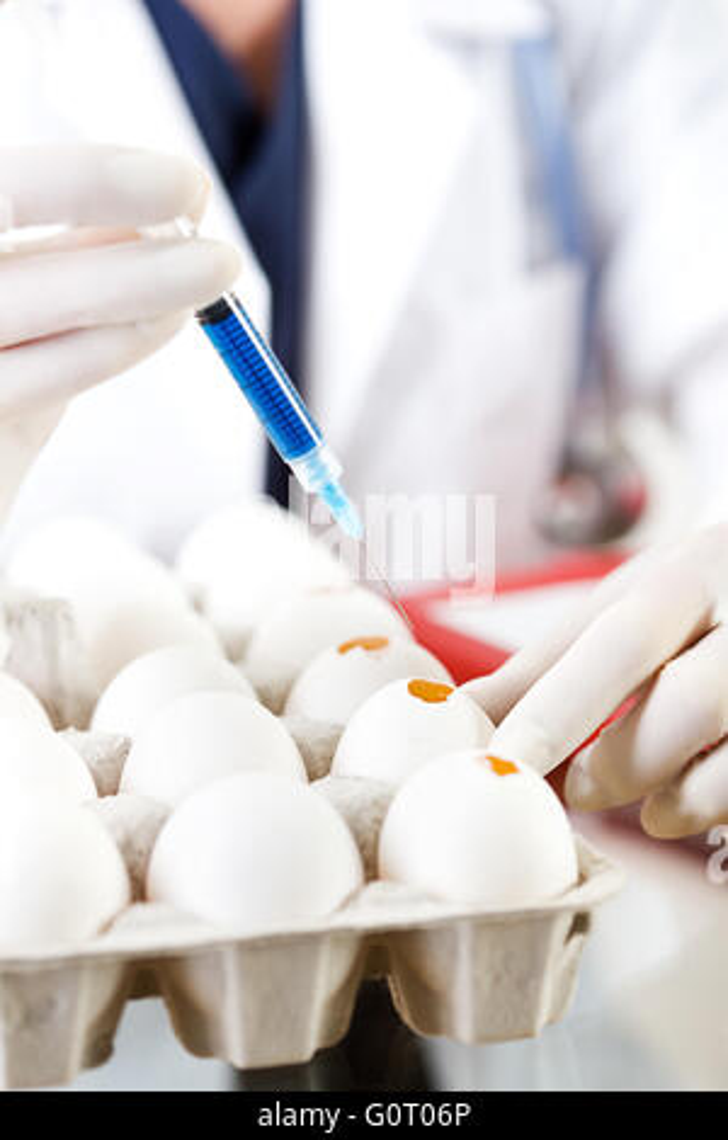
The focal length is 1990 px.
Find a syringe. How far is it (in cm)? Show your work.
Position in the image: (277, 406)
Endpoints: (214, 301), (360, 537)
Size in the image = √((360 − 214)² + (537 − 301)²) = 278 px
Actual size ≈ 6.9 cm
Distance = focal length × actual size ÷ size in the image = 1990 × 6.9 ÷ 278 = 49.4 cm
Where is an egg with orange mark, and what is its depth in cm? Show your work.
Position in the image: (479, 833)
Endpoints: (387, 818), (573, 850)
Size in the image = √((573 − 387)² + (850 − 818)²) = 189 px
Actual size ≈ 4.0 cm
Distance = focal length × actual size ÷ size in the image = 1990 × 4.0 ÷ 189 = 42.1 cm
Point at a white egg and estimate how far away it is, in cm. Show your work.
Position in the image: (256, 855)
Endpoints: (151, 857), (357, 855)
Size in the image = √((357 − 151)² + (857 − 855)²) = 206 px
Actual size ≈ 4.3 cm
Distance = focal length × actual size ÷ size in the image = 1990 × 4.3 ÷ 206 = 41.5 cm
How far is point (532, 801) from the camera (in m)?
0.42
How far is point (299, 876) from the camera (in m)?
0.41
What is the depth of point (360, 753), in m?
0.47
